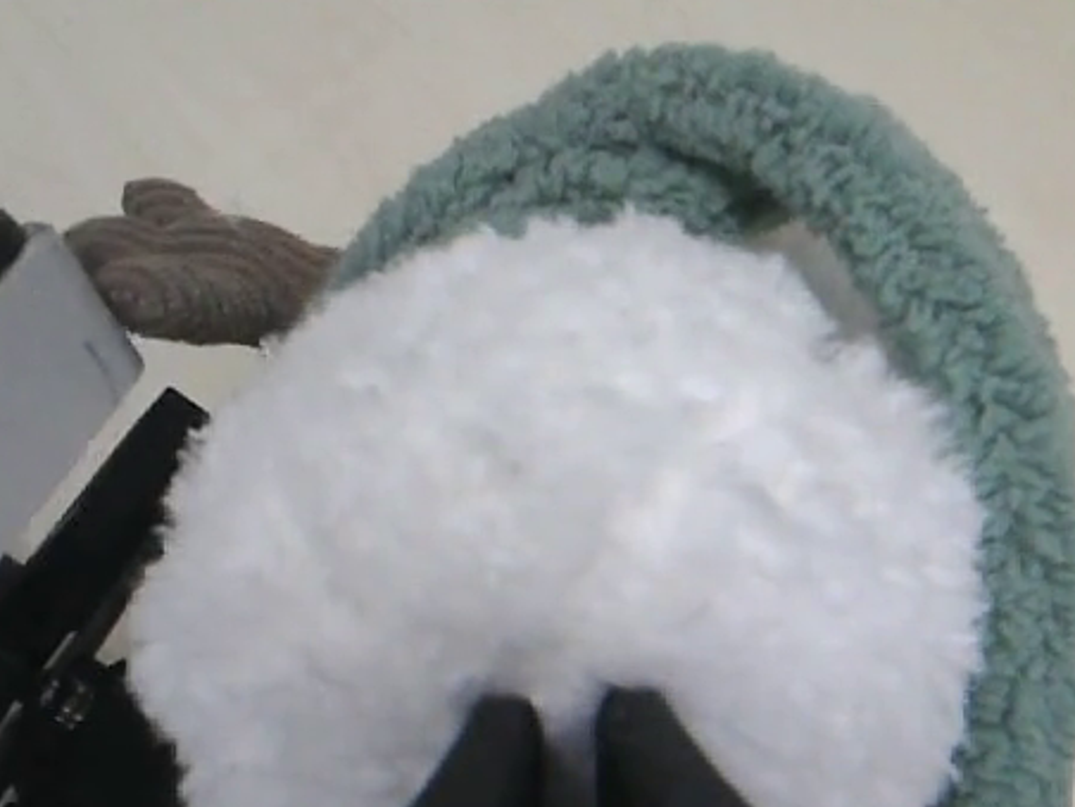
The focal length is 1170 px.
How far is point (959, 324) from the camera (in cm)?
12.8
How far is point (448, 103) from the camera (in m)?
0.334
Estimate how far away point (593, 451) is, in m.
0.116
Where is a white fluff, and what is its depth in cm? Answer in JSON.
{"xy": [555, 465], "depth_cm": 11.6}
